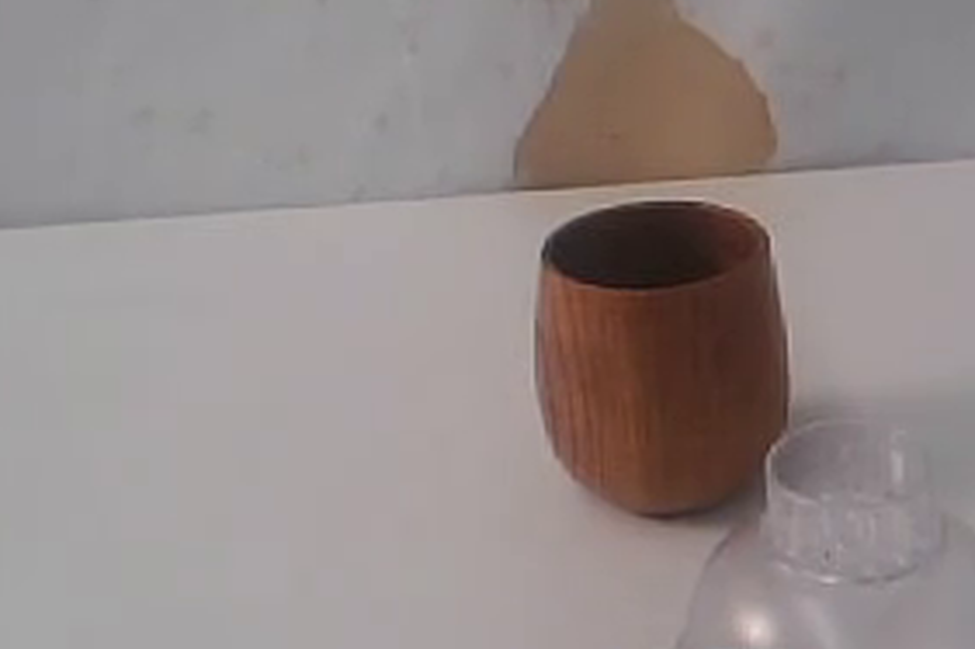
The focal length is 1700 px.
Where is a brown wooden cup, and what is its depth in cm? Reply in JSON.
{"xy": [664, 390], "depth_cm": 47.4}
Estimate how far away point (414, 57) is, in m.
0.678
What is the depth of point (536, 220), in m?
0.686
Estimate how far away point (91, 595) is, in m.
0.469
